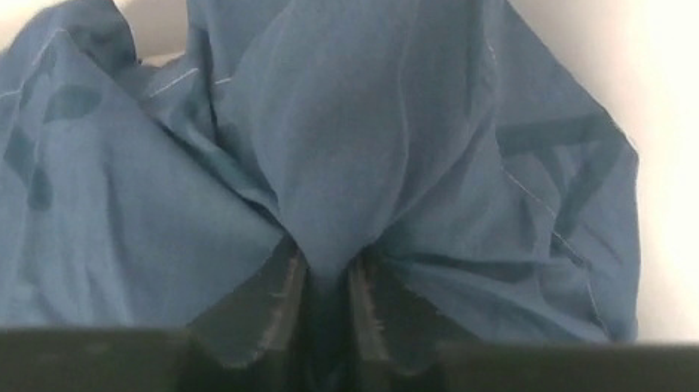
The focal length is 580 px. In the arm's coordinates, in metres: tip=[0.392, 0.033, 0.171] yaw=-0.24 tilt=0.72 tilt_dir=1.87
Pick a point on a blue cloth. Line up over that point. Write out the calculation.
Blue cloth: pixel (360, 98)
Spot straight below the gripper: (459, 124)
Error right in the image ≈ 0.014 m (measured in the arm's xy plane; from this camera angle, the point appears left of the landing spot)
Error up in the image ≈ 0.038 m
Image right, in the arm's axes = (cos(yaw), sin(yaw)) = (cos(-0.24), sin(-0.24)) = (0.971, -0.238)
Image up, in the arm's axes = (-sin(yaw), cos(yaw)) = (0.238, 0.971)
Move = error right * image right + error up * image up = 0.014 * (0.971, -0.238) + 0.038 * (0.238, 0.971) = (0.023, 0.034) m
Target = tip + move = (0.392, 0.033) + (0.023, 0.034) = (0.415, 0.067) m
Length of the move = sqrt(0.023^2 + 0.034^2) = 0.041 m
Lined up before the move (within 0.02 m)? 0.041 >= 0.02, so no
